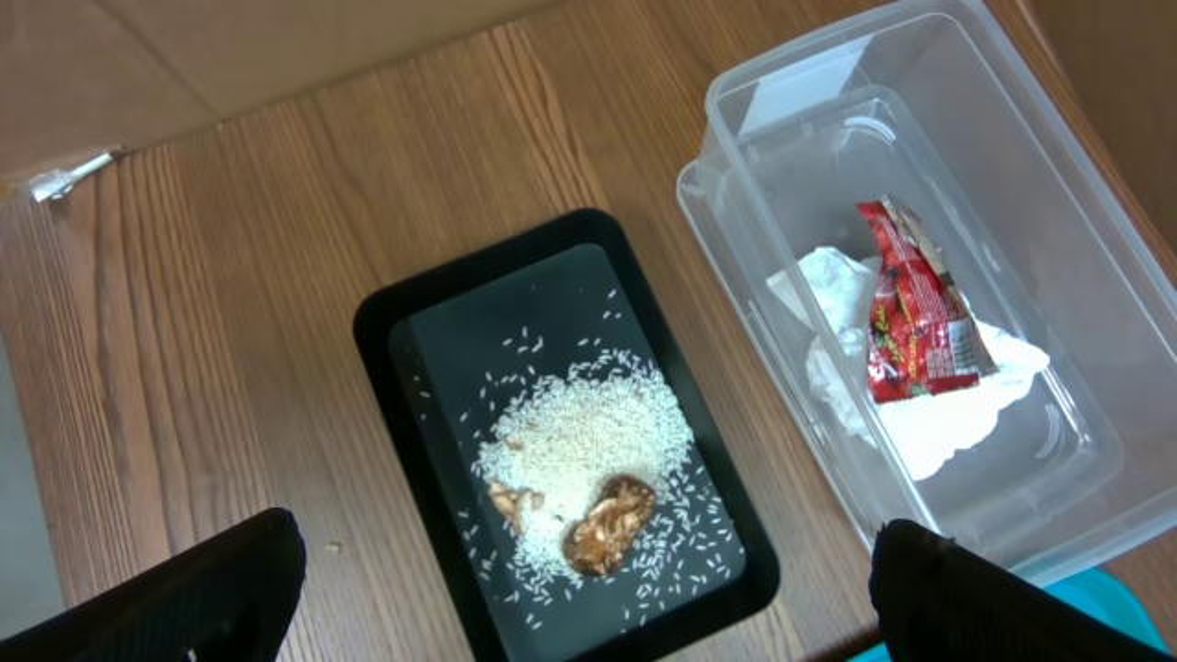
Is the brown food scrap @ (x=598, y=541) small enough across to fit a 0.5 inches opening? no
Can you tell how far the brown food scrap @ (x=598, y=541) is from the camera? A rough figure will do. 38 centimetres
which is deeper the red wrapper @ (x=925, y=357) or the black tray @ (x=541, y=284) the black tray
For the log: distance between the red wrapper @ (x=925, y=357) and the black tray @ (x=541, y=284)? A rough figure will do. 25 centimetres
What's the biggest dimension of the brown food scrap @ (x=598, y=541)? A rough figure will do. 7 centimetres
